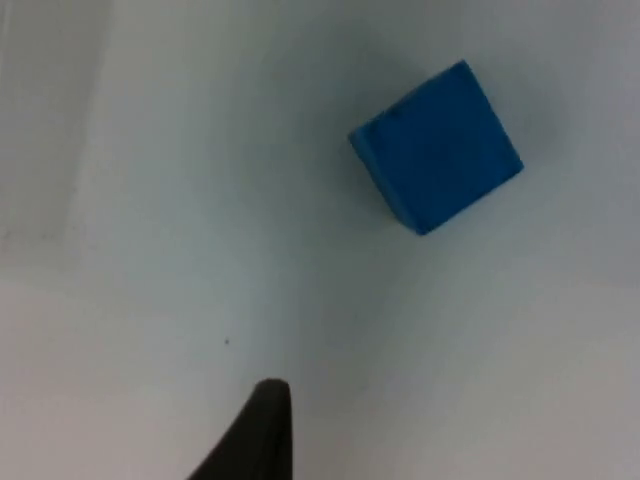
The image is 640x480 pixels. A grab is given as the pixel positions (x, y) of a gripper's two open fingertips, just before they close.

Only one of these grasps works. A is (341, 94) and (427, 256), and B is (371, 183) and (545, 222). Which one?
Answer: A

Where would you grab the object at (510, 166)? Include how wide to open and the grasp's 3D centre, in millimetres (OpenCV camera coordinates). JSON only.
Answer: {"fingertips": [[355, 198], [494, 104]], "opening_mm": 72, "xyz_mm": [46, -46, 266]}

